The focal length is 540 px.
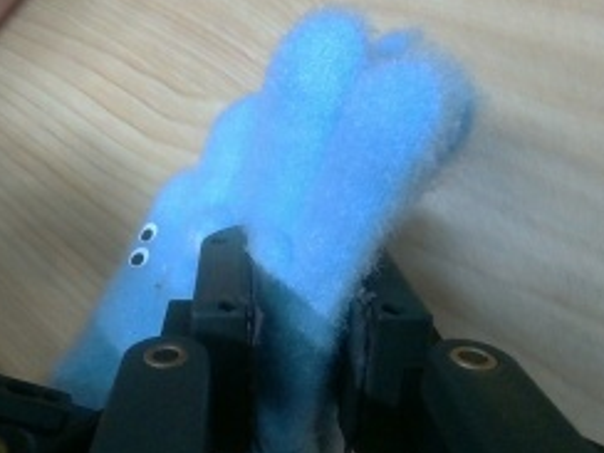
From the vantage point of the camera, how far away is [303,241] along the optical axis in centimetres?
8.2

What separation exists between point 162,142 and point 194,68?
0.03 m

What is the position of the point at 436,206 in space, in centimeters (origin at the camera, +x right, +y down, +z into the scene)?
(3.4, -0.5, 14.3)

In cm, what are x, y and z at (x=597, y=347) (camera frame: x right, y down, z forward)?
(6.2, 2.6, 12.1)

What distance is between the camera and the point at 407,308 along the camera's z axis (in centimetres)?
7.6

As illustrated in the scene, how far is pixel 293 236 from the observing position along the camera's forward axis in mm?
83

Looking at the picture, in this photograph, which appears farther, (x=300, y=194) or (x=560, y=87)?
(x=560, y=87)

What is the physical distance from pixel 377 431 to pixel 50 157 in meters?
0.16

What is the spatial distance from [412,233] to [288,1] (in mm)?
95

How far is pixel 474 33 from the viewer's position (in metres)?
0.16

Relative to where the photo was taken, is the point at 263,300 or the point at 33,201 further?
the point at 33,201

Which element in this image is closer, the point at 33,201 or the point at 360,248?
the point at 360,248

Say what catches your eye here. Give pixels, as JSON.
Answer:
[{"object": "blue glove", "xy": [330, 139]}]

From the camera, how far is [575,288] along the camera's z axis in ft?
0.42

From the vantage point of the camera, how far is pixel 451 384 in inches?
2.61

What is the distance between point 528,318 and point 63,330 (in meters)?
0.13

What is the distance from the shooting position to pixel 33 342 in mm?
161

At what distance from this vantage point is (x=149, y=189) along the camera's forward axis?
171 mm
